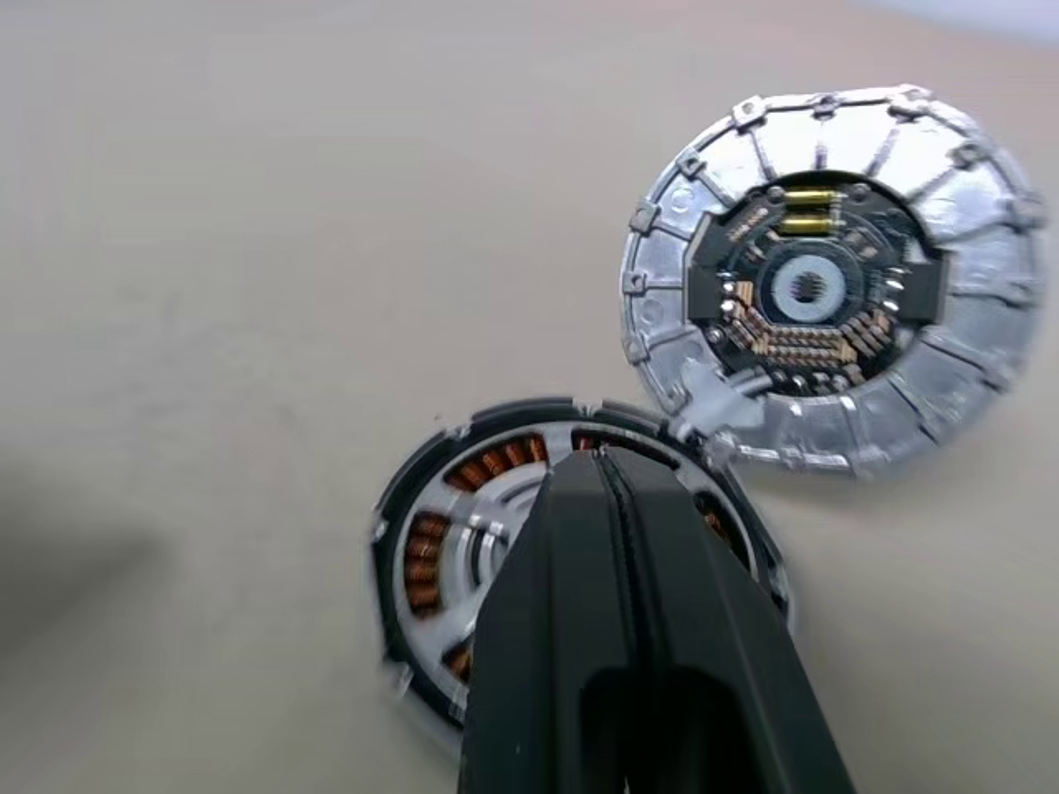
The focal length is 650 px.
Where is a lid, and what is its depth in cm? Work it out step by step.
Position in the image: (833, 282)
Edges: (833, 93), (833, 470)
Size in the image = 470 - 93 = 377 px
Real size: about 8.9 cm
Depth = focal length * real size / size in the image = 650 * 8.9 / 377 = 15.3 cm
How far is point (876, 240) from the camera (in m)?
0.15
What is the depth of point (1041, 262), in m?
0.14
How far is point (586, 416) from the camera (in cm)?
17.6
